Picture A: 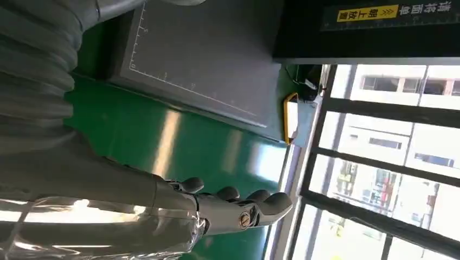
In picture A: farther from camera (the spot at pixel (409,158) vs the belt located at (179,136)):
The spot at pixel (409,158).
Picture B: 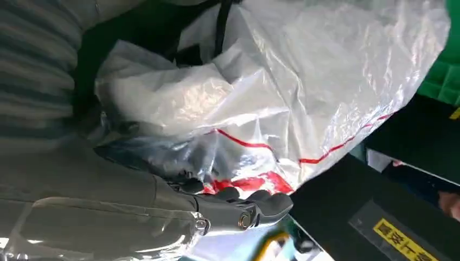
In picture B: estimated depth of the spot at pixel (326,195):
37 cm.
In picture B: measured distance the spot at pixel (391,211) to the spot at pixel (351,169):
8 cm.
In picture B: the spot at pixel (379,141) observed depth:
53 cm.
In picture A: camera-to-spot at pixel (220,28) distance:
35 cm.
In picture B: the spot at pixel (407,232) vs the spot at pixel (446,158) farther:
The spot at pixel (446,158).
